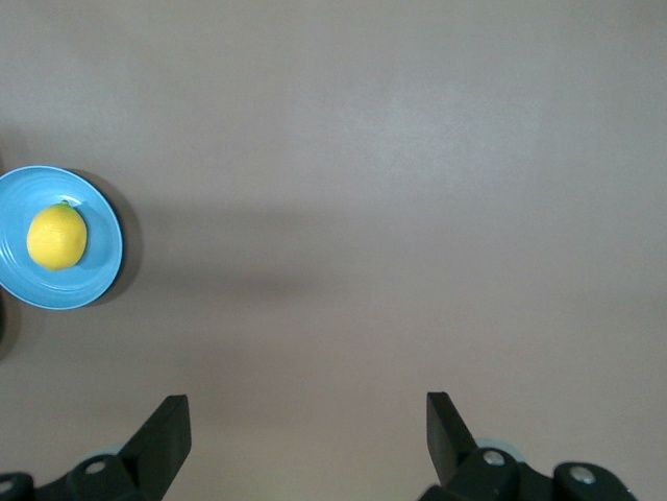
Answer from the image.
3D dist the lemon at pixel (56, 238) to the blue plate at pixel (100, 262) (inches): 3
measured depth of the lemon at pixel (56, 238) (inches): 20
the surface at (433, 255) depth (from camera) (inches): 22
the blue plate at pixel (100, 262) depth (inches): 22
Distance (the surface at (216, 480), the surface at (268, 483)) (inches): 3
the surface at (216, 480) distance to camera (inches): 25
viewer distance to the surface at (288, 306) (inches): 23
